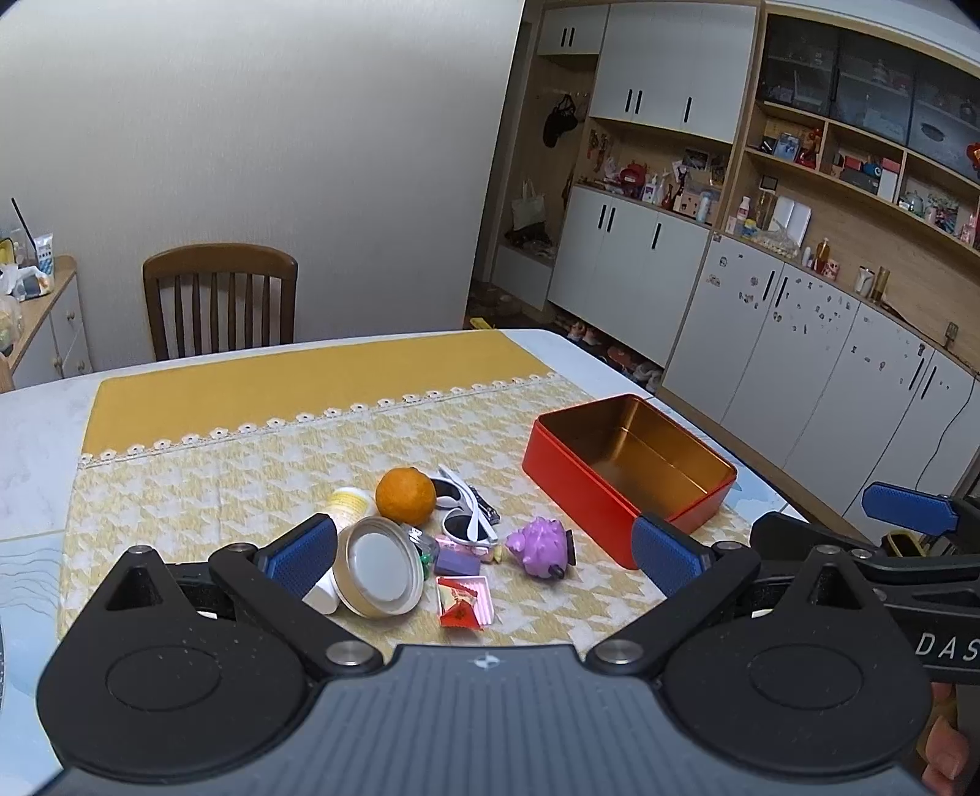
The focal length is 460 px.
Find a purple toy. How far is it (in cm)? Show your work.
Position in the image: (542, 545)
Edge pixels: (523, 566), (568, 531)
Size in the image = sqrt((568 - 523)^2 + (566 - 531)^2) = 57 px
Actual size ≈ 4.8 cm
Distance from the camera = focal length * actual size / size in the image = 460 * 4.8 / 57 = 38.7 cm
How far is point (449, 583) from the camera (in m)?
0.35
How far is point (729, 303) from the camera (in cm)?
192.4
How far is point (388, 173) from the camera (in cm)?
120.3
